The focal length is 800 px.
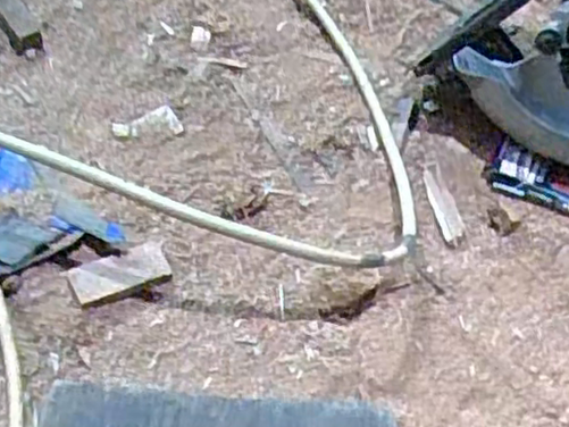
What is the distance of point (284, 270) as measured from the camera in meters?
0.542

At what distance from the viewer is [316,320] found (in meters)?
0.524

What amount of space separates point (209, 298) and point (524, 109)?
0.270 m

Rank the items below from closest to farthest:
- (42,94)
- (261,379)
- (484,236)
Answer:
(261,379) < (484,236) < (42,94)

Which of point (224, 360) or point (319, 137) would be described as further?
point (319, 137)

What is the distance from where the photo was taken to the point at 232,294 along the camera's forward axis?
20.86 inches

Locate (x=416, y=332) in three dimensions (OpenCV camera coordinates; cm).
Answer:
(8.8, 7.9, 53.3)

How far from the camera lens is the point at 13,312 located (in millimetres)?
509

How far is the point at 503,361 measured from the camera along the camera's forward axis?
518 millimetres

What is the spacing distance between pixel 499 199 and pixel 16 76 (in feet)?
1.295

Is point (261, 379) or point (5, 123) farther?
point (5, 123)

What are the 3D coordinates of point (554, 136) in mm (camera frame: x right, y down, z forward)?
(199, -56, 588)

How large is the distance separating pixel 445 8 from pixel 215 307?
351 mm

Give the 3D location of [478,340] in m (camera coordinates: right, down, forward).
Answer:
(0.128, 0.083, 0.525)

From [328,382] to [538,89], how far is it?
0.270 meters

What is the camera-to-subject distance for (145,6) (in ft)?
2.252

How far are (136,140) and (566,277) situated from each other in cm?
32.7

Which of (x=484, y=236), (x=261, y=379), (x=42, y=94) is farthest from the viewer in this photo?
(x=42, y=94)

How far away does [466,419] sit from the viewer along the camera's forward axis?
49.7 cm

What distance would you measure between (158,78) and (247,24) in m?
0.095

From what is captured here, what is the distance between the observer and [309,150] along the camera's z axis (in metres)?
0.601

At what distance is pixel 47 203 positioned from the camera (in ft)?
1.815

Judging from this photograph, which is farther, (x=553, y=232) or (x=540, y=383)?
(x=553, y=232)
